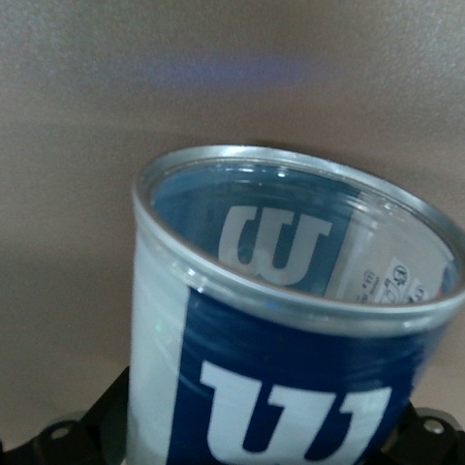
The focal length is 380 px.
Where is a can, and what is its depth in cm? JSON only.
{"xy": [303, 356], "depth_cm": 7.9}
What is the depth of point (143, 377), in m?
0.094
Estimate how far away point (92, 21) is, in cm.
11.1
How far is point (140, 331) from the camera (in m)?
0.093
